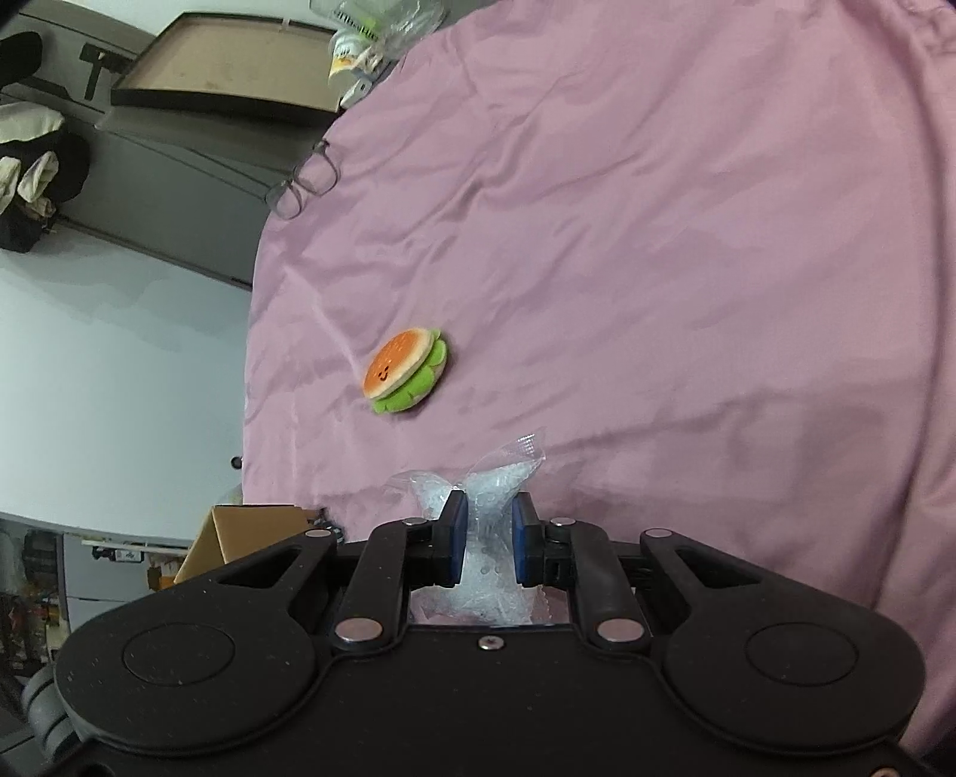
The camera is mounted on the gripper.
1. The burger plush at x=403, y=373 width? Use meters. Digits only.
0.059
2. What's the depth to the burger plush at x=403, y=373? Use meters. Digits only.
0.258
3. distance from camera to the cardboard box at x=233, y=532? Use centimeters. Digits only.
25.6
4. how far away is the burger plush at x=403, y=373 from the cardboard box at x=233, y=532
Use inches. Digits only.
6.4
